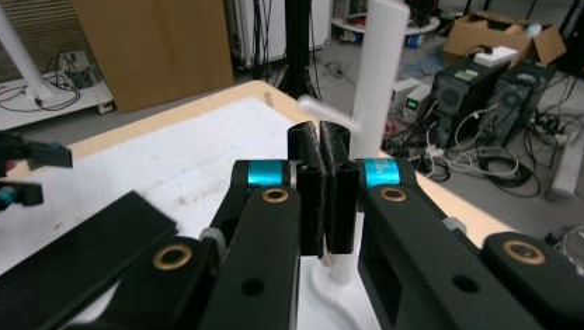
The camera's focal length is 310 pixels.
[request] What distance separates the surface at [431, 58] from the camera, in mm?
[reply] I'd say 2430 millimeters.
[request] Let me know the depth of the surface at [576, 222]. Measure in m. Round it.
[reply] 1.17 meters.
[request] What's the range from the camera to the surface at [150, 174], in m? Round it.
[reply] Somewhere near 0.44 meters.
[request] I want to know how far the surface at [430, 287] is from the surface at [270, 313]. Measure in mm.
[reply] Just about 26 millimeters.
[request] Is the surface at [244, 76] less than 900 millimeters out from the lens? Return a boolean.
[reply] false
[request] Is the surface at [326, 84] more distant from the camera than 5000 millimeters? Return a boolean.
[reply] false
